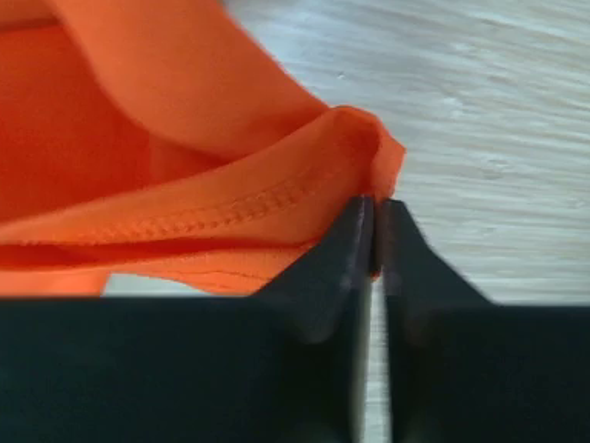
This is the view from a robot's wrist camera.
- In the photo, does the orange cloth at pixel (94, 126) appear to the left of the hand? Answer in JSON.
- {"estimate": true}
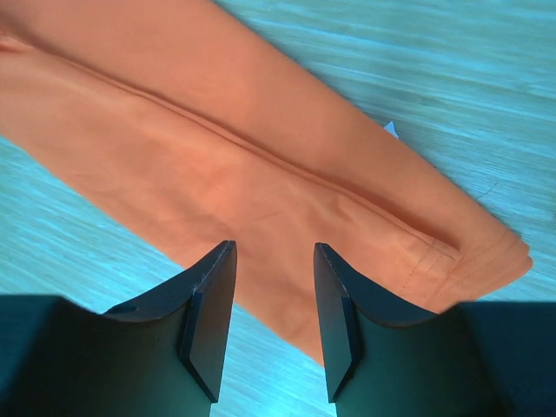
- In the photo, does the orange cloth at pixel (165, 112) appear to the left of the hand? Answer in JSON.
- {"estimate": true}
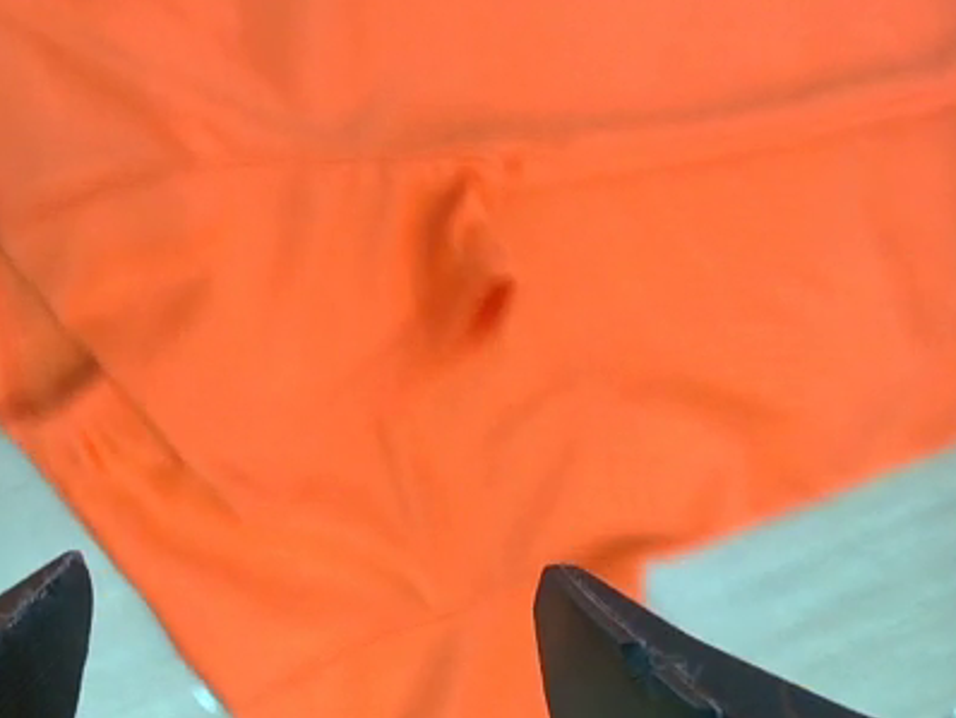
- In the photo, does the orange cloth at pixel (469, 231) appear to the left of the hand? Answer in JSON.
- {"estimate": false}
